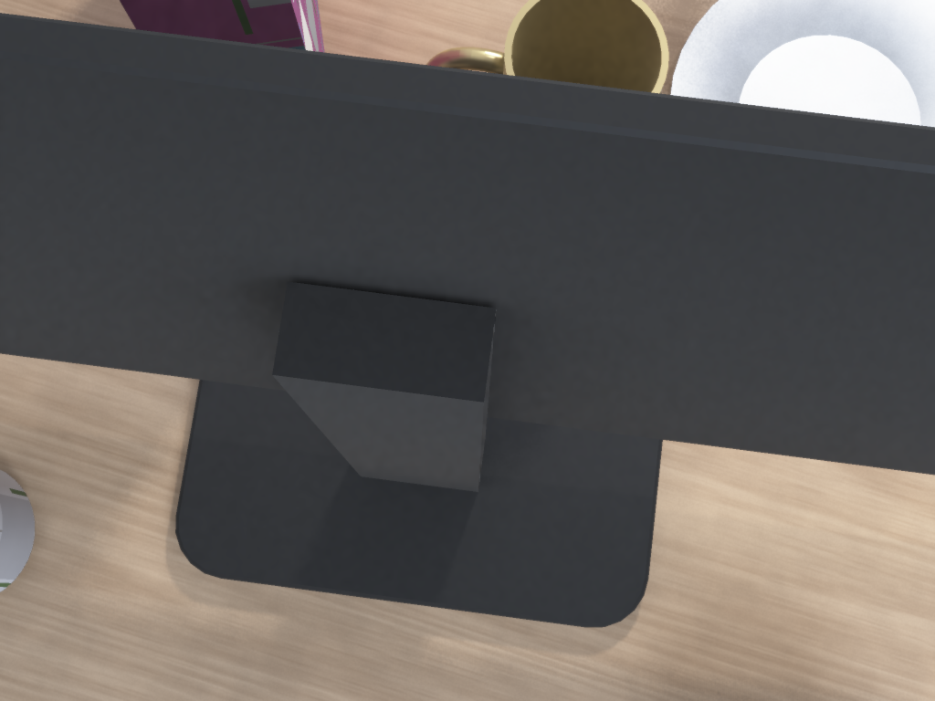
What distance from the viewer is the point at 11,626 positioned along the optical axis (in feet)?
1.943

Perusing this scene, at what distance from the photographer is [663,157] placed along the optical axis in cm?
21.5

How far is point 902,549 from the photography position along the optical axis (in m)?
0.598

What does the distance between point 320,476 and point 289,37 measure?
0.208 metres

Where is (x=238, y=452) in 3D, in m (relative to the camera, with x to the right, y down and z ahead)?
(-0.107, 0.047, 0.598)

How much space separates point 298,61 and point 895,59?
0.503 metres

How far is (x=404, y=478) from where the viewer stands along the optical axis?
57.6 cm

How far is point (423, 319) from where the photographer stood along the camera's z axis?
1.093 ft

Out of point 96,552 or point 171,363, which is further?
point 96,552

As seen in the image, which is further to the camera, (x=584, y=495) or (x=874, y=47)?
(x=874, y=47)

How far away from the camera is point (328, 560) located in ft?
1.928

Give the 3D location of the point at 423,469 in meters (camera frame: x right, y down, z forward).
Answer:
(-0.018, 0.049, 0.524)

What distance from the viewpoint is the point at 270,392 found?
603mm

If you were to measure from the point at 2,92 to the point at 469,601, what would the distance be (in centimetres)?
40.0

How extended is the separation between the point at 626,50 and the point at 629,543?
0.225 m

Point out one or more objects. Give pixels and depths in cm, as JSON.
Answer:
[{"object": "monitor", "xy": [408, 277], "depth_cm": 31.9}]

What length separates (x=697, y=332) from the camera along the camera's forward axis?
33.7cm

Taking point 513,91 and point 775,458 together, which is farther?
point 775,458
